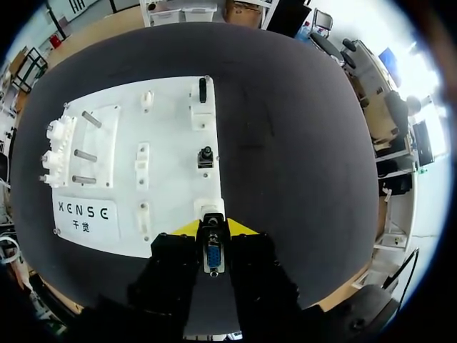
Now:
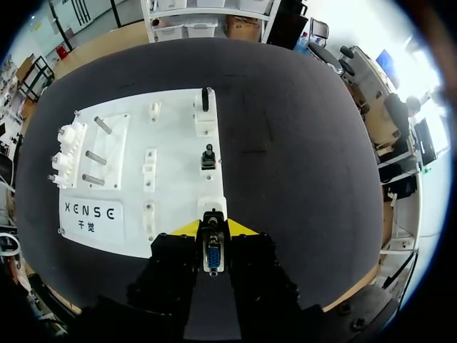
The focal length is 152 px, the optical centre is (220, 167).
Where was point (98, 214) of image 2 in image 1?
[92, 214]
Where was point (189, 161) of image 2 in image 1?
[185, 157]
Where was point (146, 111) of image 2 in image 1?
[138, 101]
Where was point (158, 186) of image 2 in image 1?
[152, 184]
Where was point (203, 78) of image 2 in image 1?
[200, 64]
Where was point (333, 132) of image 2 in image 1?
[334, 128]
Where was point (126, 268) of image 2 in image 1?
[123, 267]
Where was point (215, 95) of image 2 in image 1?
[213, 84]
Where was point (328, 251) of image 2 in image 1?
[322, 248]
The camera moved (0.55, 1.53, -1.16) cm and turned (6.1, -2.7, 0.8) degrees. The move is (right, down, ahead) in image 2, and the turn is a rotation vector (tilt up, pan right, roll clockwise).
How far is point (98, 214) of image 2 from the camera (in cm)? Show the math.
Match in image 1: (92, 214)
Lens distortion: too large to triangulate
Estimated depth ≈ 15.7 cm
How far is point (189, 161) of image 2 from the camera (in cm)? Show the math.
Match in image 1: (185, 157)
Lens distortion: small
Without the rotation = (185, 157) rotated by (-6.1, 2.7, -0.8) degrees = (192, 174)
Shift in y = 174 - 161 = 13 px
Pixels from centre = 174 - 167 = 7 px
Depth = (focal length · move down - pixels from centre · move ahead) / shift = (152 · 1.53 - 7 · (-1.16)) / 13 = (232.56 - (-8.12)) / 13 = 240.68 / 13 = 18.5 cm
